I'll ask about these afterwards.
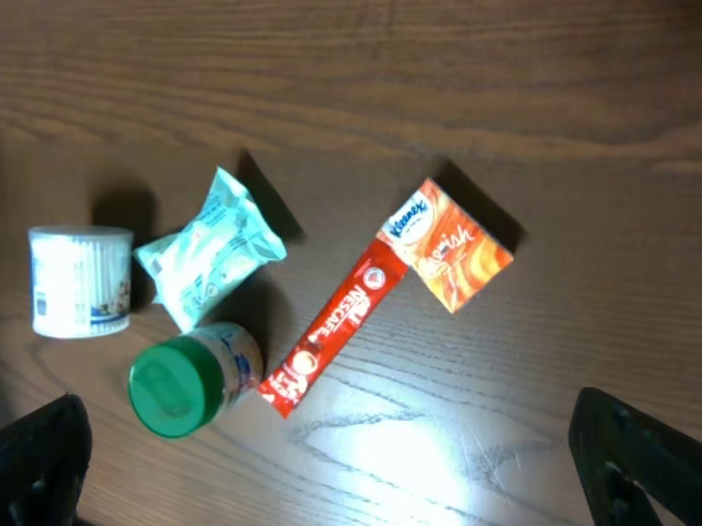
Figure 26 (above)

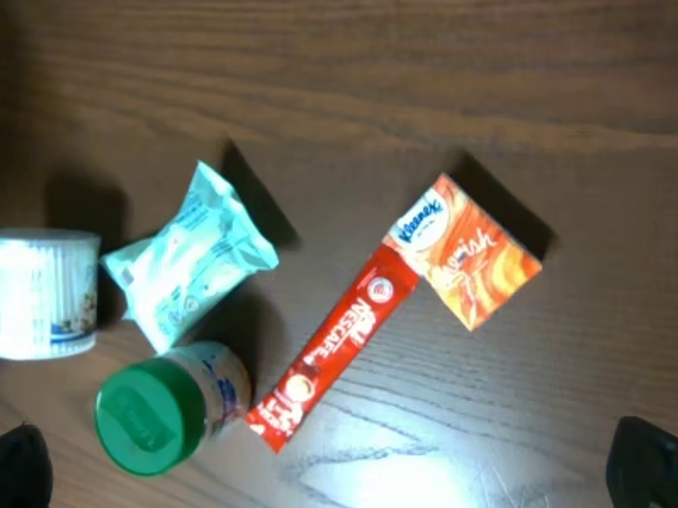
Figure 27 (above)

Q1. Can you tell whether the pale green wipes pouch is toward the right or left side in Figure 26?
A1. Left

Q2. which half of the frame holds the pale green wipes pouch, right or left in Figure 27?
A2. Left

